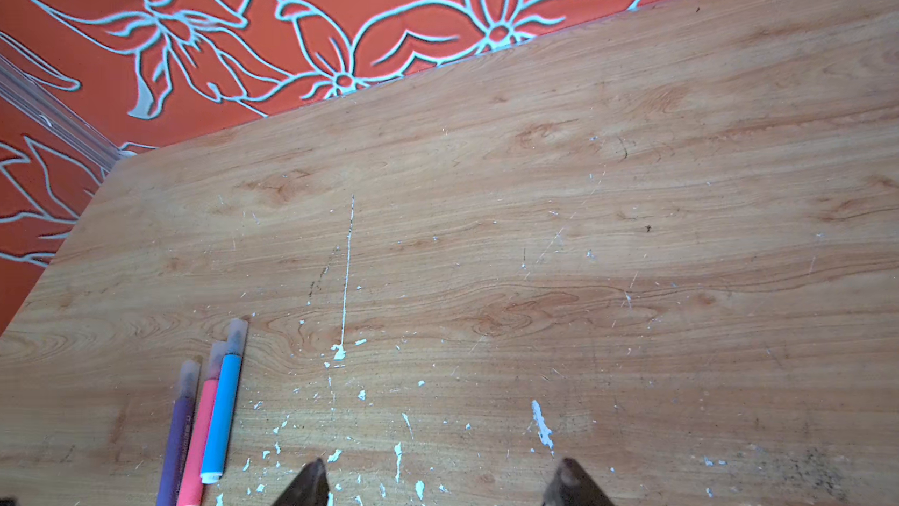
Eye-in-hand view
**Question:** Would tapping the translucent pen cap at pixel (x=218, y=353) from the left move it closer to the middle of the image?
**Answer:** Yes.

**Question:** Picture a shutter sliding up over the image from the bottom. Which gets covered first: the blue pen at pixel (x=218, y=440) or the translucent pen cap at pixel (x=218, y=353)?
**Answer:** The blue pen.

